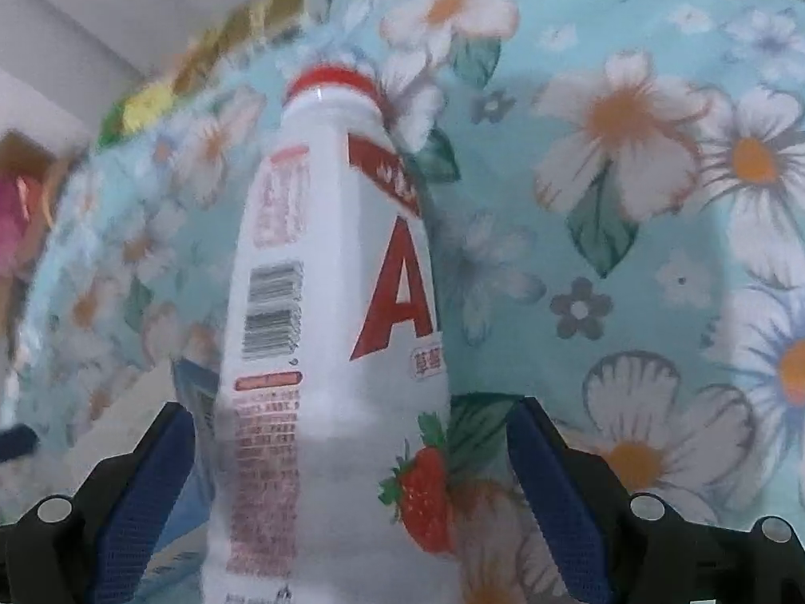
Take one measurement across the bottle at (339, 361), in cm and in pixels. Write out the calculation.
Physical size ≈ 5.4 cm
Edge pixels: (220, 361), (444, 361)
Apparent size = 444 - 220 = 224 px
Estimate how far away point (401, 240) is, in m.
0.126
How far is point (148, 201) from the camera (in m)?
0.271
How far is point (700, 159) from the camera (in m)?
0.113
